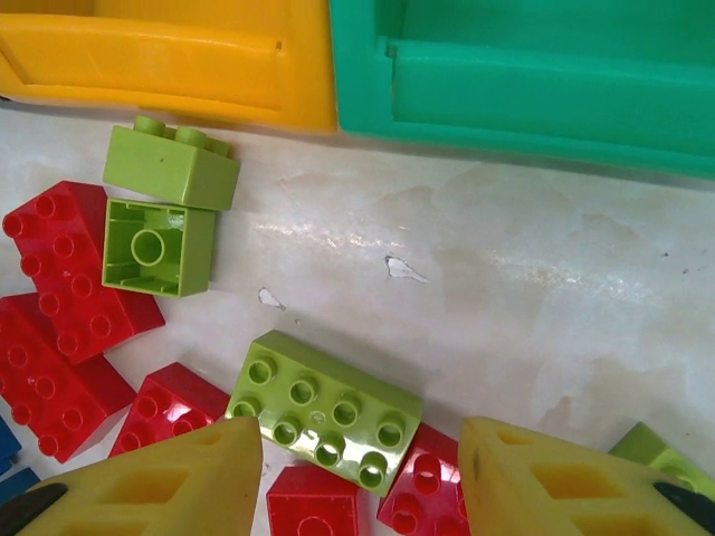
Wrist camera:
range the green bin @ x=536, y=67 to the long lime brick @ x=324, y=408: 4.7 inches
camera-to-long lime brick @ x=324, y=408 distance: 5.9 inches
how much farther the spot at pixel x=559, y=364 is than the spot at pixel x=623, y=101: 1.8 inches
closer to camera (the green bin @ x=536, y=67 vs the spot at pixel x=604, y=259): the green bin @ x=536, y=67
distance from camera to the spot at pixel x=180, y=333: 7.0 inches
